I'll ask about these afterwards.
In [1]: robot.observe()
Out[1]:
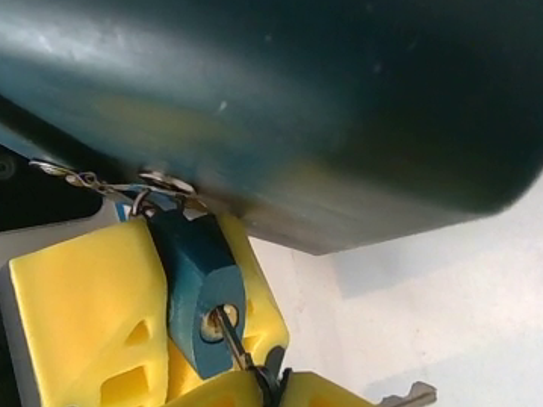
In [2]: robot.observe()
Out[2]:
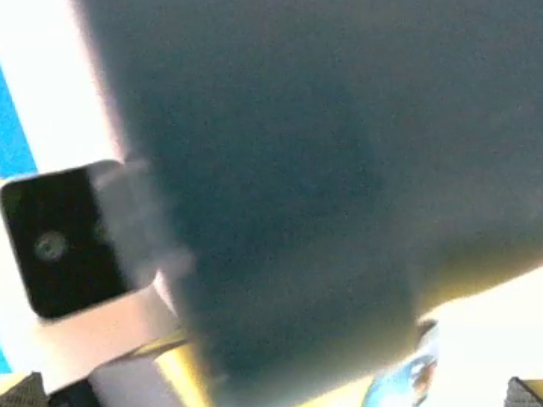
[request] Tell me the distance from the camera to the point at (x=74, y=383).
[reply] That's 15.4 cm.
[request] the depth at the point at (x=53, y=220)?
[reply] Somewhere near 16.8 cm.
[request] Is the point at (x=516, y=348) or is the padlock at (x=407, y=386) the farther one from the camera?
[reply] It would be the point at (x=516, y=348).
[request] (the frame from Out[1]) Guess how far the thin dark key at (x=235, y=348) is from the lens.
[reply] 11.4 cm from the camera.
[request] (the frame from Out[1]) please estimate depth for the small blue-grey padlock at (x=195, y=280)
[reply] I'd say 10.4 cm.
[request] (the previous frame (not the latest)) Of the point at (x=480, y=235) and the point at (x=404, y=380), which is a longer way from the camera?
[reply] The point at (x=404, y=380).
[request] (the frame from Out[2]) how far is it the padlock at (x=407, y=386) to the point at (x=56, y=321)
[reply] Estimated: 9.9 cm.
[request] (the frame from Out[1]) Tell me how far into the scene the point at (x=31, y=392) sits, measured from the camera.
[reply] It's roughly 11.8 cm from the lens.
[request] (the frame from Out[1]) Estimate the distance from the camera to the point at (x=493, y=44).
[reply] Its depth is about 4.7 cm.
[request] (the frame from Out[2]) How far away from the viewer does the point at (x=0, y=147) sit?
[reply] Looks like 70.3 cm.
